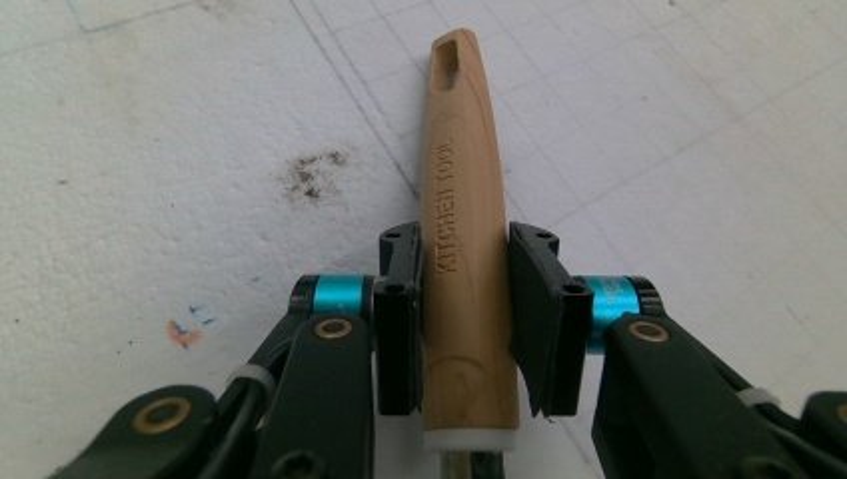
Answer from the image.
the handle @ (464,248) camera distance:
0.09m
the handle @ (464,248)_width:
0.02m
